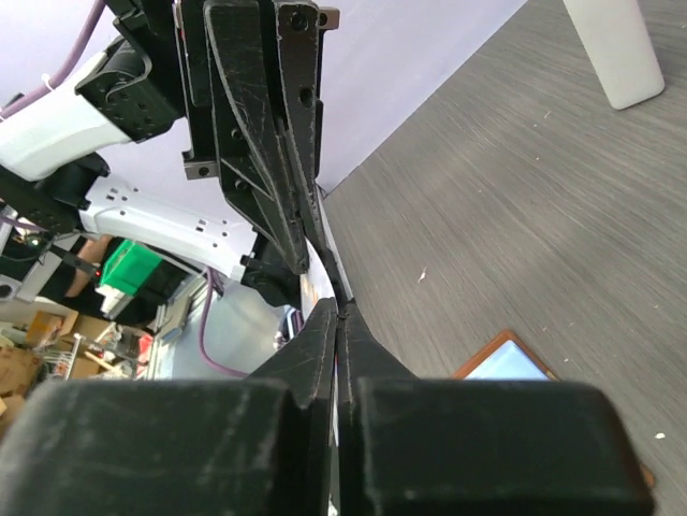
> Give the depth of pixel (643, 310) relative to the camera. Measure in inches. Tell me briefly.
13 inches, roughly.
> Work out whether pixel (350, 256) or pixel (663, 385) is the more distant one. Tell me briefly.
Probably pixel (350, 256).
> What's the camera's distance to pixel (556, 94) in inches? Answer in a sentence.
Pixel (556, 94) sits about 20 inches away.
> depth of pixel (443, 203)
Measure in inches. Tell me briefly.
22 inches, roughly.
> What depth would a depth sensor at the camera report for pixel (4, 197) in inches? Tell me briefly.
Around 17 inches.
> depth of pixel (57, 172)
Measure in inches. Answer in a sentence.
Pixel (57, 172) sits about 18 inches away.
